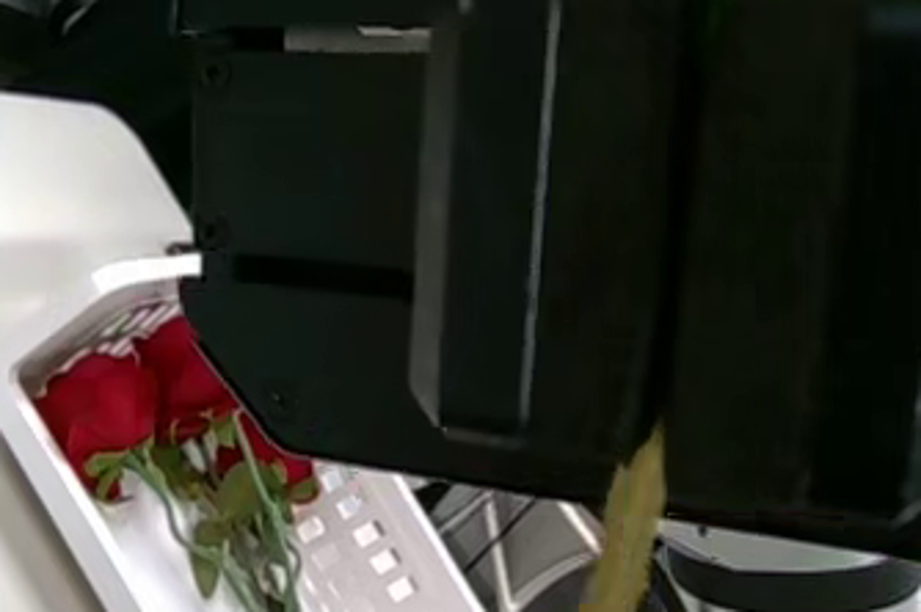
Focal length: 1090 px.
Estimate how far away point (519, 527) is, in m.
1.91
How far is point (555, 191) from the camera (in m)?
0.07
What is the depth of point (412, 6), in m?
0.10
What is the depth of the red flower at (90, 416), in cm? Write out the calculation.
Actual size ≈ 6.9 cm
Edges: (59, 443), (145, 370)
Size in the image = √((145 − 59)² + (443 − 370)²) = 113 px
Depth = focal length × actual size ÷ size in the image = 1090 × 6.9 ÷ 113 = 66.6 cm
